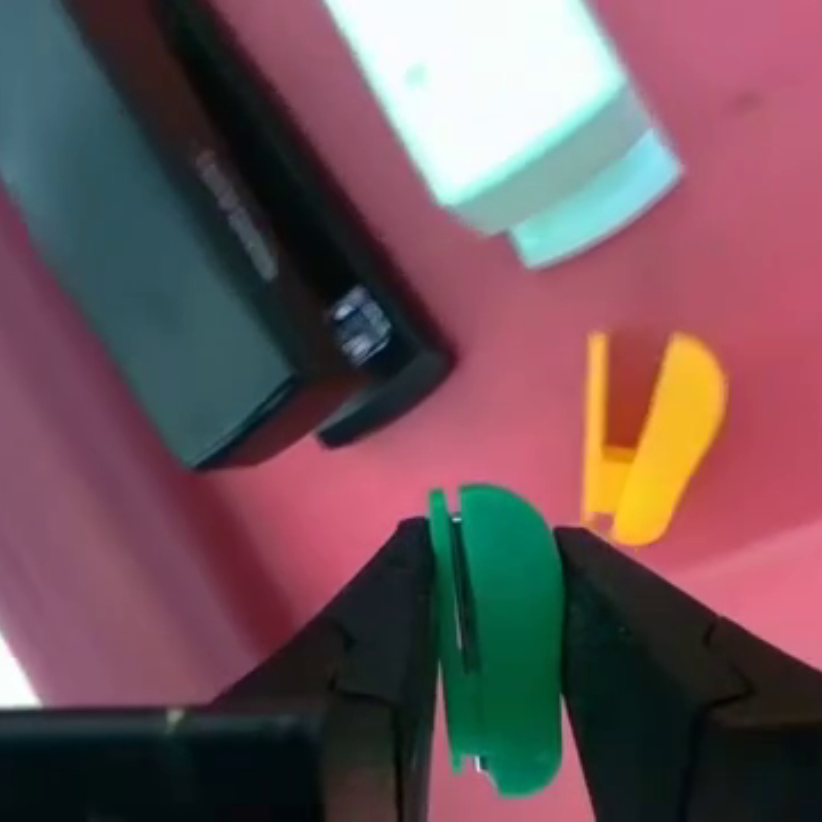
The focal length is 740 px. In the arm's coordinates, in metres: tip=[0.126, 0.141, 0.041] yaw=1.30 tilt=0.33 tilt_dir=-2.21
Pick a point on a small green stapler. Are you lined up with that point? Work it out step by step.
Small green stapler: at (498, 640)
Spot straight below the gripper: (545, 453)
Offset right in the image ≈ 0.006 m (measured in the arm's xy plane; from this camera angle, the point appears left of the landing spot)
Offset up in the image ≈ -0.003 m
Image right, in the arm's axes = (cos(yaw), sin(yaw)) = (cos(1.30), sin(1.30)) = (0.267, 0.964)
Image up, in the arm's axes = (-sin(yaw), cos(yaw)) = (-0.964, 0.267)
Move = offset right × image right + offset up × image up = 0.006 × (0.267, 0.964) + (-0.003) × (-0.964, 0.267) = (0.004, 0.005) m
New position = tip + move = (0.126, 0.141) + (0.004, 0.005) = (0.130, 0.146) m
Length of the move = √(0.004² + 0.005²) = 0.006 m
Lined up (within 0.02 m)? 0.006 < 0.02, so yes
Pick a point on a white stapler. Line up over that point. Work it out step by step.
White stapler: at (519, 103)
Spot straight below the gripper: (545, 453)
Offset right in the image ≈ 0.003 m
Offset up in the image ≈ 0.061 m
Image right, in the arm's axes = (cos(yaw), sin(yaw)) = (cos(1.30), sin(1.30)) = (0.267, 0.964)
Image up, in the arm's axes = (-sin(yaw), cos(yaw)) = (-0.964, 0.267)
Move = offset right × image right + offset up × image up = 0.003 × (0.267, 0.964) + 0.061 × (-0.964, 0.267) = (-0.058, 0.019) m
New position = tip + move = (0.126, 0.141) + (-0.058, 0.019) = (0.068, 0.160) m
Length of the move = √((-0.058)² + 0.019²) = 0.061 m
Lined up before the move (within 0.02 m)? 0.061 ≥ 0.02, so no
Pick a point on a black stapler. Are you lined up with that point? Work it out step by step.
Black stapler: at (179, 252)
Spot straight below the gripper: (545, 453)
Offset right in the image ≈ -0.048 m
Offset up in the image ≈ 0.043 m
Image right, in the arm's axes = (cos(yaw), sin(yaw)) = (cos(1.30), sin(1.30)) = (0.267, 0.964)
Image up, in the arm's axes = (-sin(yaw), cos(yaw)) = (-0.964, 0.267)
Move = offset right × image right + offset up × image up = -0.048 × (0.267, 0.964) + 0.043 × (-0.964, 0.267) = (-0.054, -0.035) m
New position = tip + move = (0.126, 0.141) + (-0.054, -0.035) = (0.072, 0.106) m
Length of the move = √((-0.054)² + (-0.035)²) = 0.064 m
Lined up (within 0.02 m)? 0.064 ≥ 0.02, so no
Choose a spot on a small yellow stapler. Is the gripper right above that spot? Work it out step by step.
Small yellow stapler: at (649, 434)
Spot straight below the gripper: (545, 453)
Offset right in the image ≈ 0.021 m
Offset up in the image ≈ 0.010 m
Image right, in the arm's axes = (cos(yaw), sin(yaw)) = (cos(1.30), sin(1.30)) = (0.267, 0.964)
Image up, in the arm's axes = (-sin(yaw), cos(yaw)) = (-0.964, 0.267)
Move = offset right × image right + offset up × image up = 0.021 × (0.267, 0.964) + 0.010 × (-0.964, 0.267) = (-0.004, 0.023) m
New position = tip + move = (0.126, 0.141) + (-0.004, 0.023) = (0.122, 0.164) m
Length of the move = √((-0.004)² + 0.023²) = 0.023 m
Lined up (within 0.02 m)? 0.023 ≥ 0.02, so no
